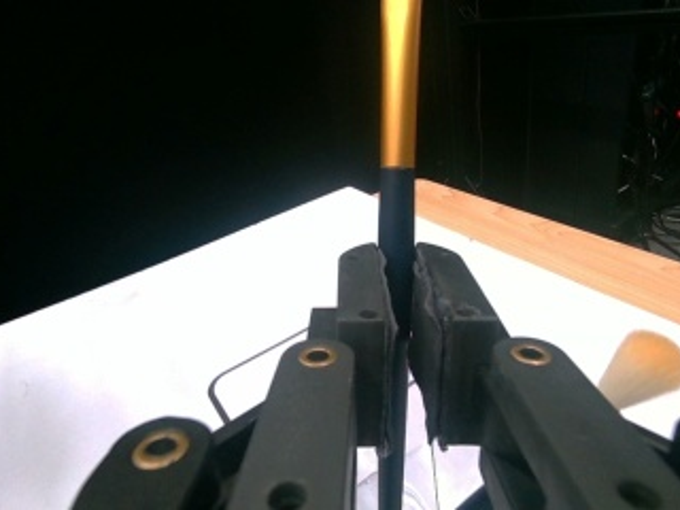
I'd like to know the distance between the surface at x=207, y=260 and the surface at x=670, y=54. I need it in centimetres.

Around 179.3 centimetres.

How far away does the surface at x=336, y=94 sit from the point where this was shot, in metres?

1.018 metres.

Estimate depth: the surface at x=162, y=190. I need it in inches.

35.8 inches or so.

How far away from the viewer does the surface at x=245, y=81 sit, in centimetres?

Close to 93.3 centimetres.

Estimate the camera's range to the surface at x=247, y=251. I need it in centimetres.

I'd estimate 45.6 centimetres.

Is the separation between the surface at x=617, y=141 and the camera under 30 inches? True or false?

false

